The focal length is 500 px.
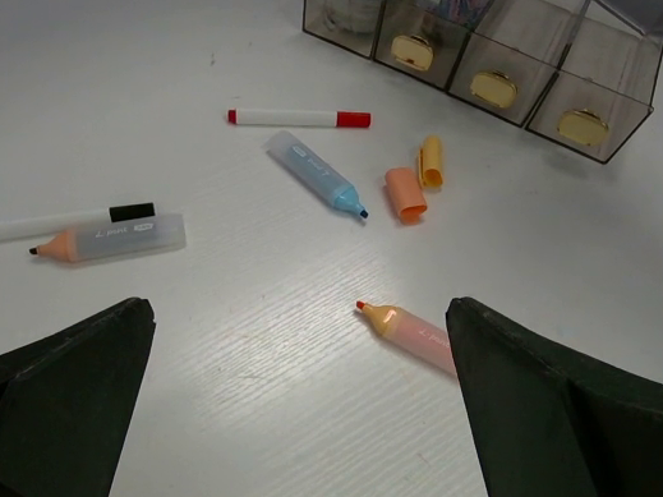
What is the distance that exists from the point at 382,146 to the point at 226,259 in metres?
0.169

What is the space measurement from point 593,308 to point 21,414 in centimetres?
37.4

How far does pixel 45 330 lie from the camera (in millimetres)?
306

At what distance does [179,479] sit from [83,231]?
176 millimetres

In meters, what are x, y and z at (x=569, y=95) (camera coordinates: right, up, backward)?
(0.196, 0.127, -0.416)

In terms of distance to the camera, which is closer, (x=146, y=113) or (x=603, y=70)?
(x=146, y=113)

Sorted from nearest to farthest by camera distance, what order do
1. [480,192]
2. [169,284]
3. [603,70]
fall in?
1. [169,284]
2. [480,192]
3. [603,70]

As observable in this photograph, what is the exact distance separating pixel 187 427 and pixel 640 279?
0.346m

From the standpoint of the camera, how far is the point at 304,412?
0.987ft

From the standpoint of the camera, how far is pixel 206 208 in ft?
1.214

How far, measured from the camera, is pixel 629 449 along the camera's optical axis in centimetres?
6.4

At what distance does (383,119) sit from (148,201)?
21.3cm

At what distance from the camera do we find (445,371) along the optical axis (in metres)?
0.326

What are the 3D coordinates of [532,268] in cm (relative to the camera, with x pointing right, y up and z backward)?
(15.1, -1.5, -37.9)

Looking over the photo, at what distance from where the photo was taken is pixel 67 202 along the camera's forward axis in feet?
1.171

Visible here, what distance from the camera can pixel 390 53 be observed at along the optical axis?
0.470 metres

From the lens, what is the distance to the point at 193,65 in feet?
1.483

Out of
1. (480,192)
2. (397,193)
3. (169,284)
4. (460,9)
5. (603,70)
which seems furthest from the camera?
(603,70)

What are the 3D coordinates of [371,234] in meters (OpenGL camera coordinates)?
(0.029, 0.011, -0.377)

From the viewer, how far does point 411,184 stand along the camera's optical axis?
0.386 m

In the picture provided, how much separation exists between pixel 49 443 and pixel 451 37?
1.416ft

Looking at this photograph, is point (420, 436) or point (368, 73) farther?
point (368, 73)

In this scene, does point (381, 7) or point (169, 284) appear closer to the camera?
point (169, 284)
